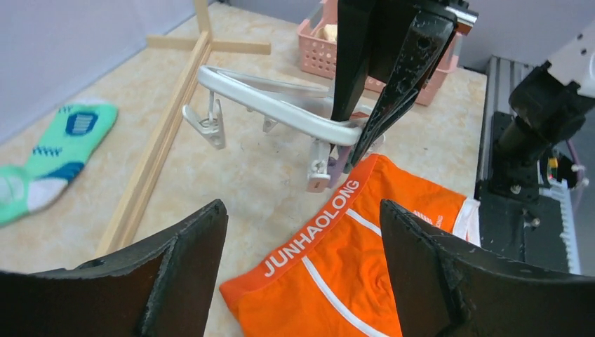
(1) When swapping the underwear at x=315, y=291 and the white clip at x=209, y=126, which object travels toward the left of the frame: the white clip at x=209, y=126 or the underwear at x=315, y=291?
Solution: the underwear
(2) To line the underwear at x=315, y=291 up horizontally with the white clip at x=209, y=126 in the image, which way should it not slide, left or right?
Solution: right
